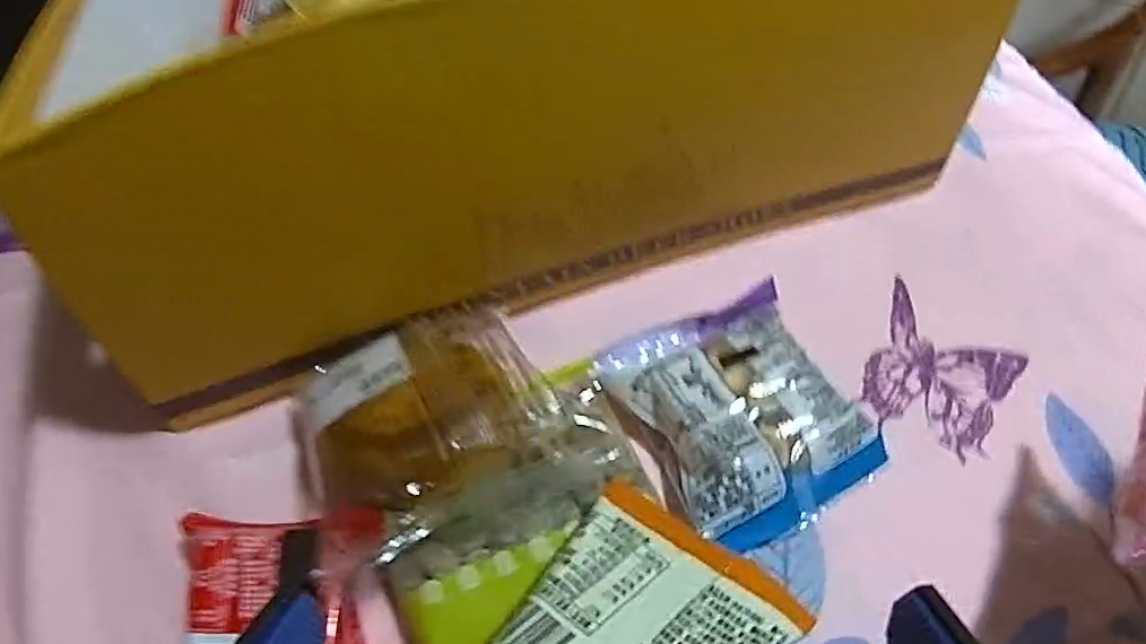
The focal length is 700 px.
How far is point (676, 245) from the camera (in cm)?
23.8
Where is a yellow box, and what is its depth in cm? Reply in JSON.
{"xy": [519, 135], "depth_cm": 17.0}
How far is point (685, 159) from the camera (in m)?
0.204
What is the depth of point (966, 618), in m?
0.179
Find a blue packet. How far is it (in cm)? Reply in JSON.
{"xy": [757, 441], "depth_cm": 18.5}
